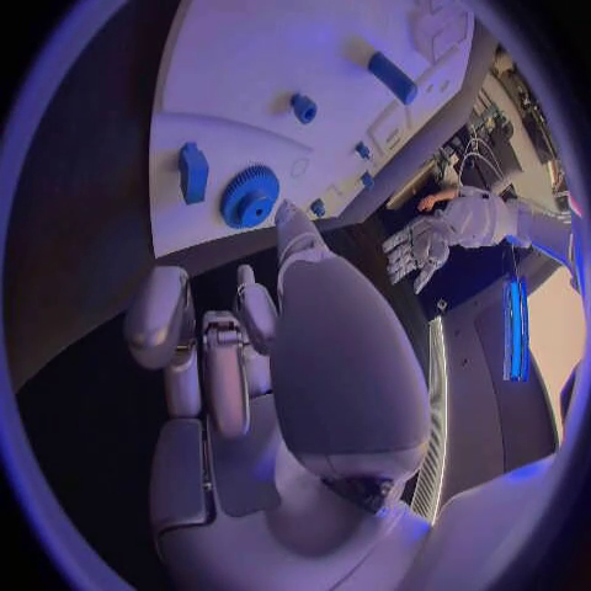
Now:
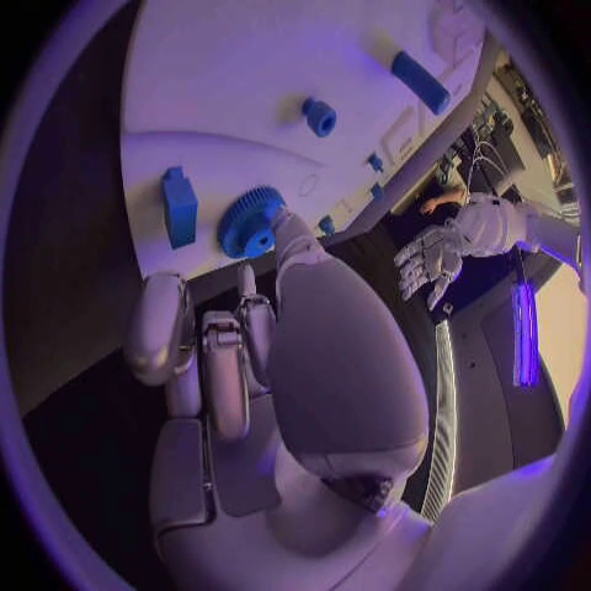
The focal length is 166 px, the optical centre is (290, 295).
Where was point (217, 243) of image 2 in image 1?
[218, 212]
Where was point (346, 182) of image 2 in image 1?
[335, 168]
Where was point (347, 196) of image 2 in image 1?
[337, 181]
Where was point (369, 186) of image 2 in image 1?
[360, 174]
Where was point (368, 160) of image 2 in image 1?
[356, 148]
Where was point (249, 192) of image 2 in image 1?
[247, 169]
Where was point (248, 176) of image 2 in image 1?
[247, 155]
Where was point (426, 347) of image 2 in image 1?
[420, 343]
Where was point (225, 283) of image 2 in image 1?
[225, 256]
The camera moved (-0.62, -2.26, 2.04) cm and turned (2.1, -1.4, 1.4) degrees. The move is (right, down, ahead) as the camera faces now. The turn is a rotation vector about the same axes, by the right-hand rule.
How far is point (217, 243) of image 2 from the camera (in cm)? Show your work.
Match in image 1: (218, 212)
Lens distortion: too large to triangulate
Depth by eye ≈ 12.8 cm
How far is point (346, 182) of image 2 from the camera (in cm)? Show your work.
Match in image 1: (335, 168)
Lens distortion: too large to triangulate
Depth by eye ≈ 18.5 cm
